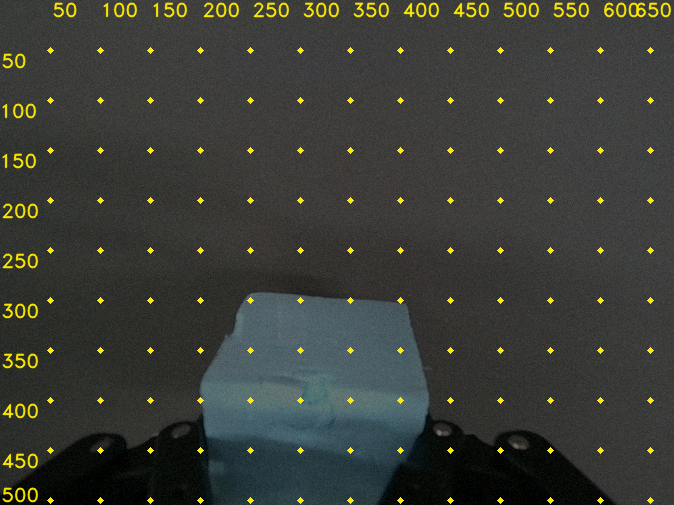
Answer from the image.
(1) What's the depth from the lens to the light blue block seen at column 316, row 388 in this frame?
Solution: 10.6 centimetres
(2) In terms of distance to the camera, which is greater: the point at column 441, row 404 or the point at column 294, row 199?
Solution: The point at column 441, row 404
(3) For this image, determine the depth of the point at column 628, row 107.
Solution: 18.7 centimetres
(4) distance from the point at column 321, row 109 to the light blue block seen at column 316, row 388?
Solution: 12.0 centimetres
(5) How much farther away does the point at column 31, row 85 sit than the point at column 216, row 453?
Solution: 5.4 centimetres
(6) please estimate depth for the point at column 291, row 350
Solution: 11.8 centimetres
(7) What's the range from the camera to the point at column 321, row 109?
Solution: 17.6 centimetres
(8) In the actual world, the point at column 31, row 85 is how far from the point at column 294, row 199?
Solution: 11.6 centimetres
